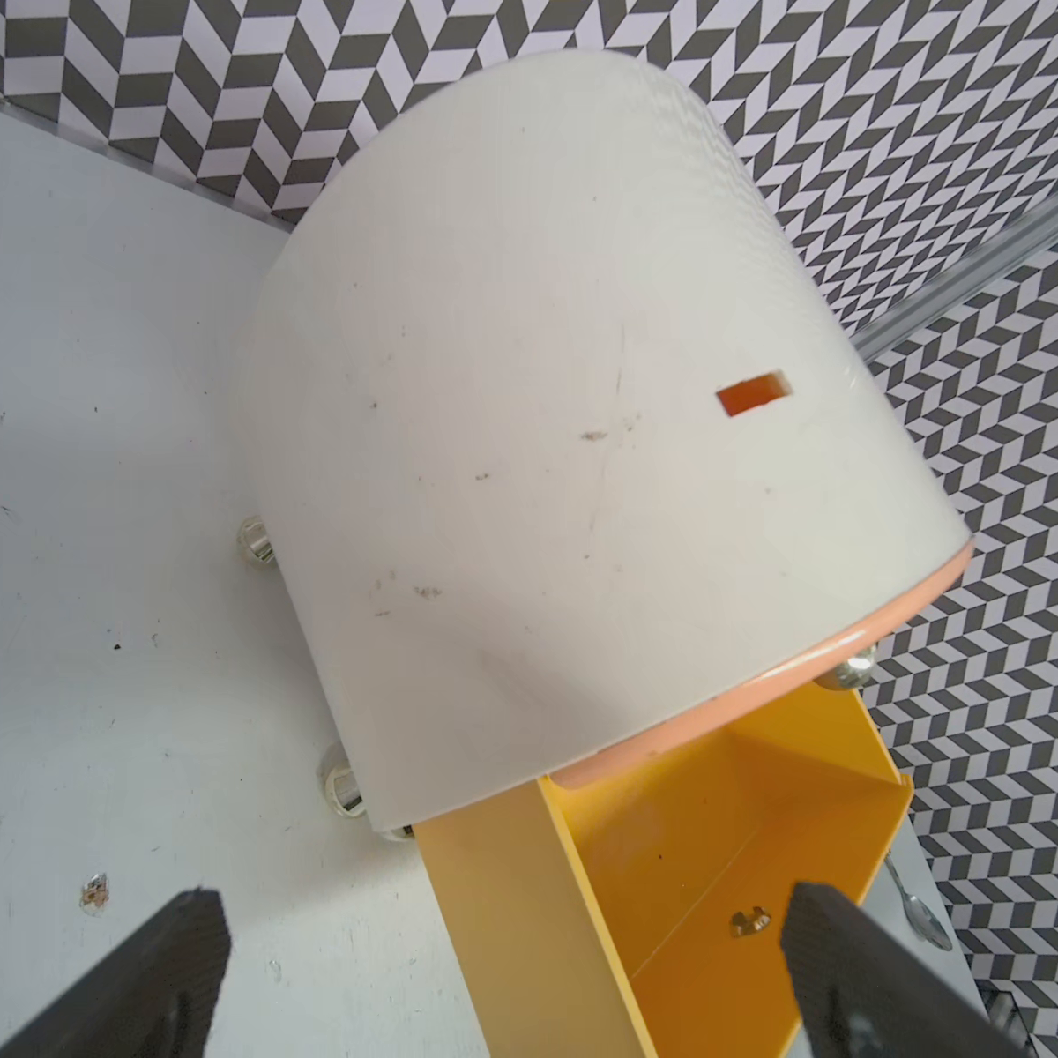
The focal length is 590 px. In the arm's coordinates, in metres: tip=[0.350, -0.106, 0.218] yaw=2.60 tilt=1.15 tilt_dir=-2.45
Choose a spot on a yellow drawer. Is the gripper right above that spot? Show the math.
Yellow drawer: at (711, 831)
Where the gripper would land: (160, 932)
Offset right in the picture ≈ 0.223 m
Offset up in the picture ≈ 0.041 m
Picture right, in the arm's axes = (cos(yaw), sin(yaw)) = (cos(2.60), sin(2.60)) = (-0.857, 0.516)
Picture up, in the arm's axes = (-sin(yaw), cos(yaw)) = (-0.516, -0.857)
Move = offset right · picture right + offset up · picture up = 0.223 · (-0.857, 0.516) + 0.041 · (-0.516, -0.857) = (-0.212, 0.080) m
Target = tip + move = (0.350, -0.106) + (-0.212, 0.080) = (0.138, -0.026) m
Length of the move = √((-0.212)² + 0.080²) = 0.227 m
Lined up (within 0.02 m)? 0.227 ≥ 0.02, so no
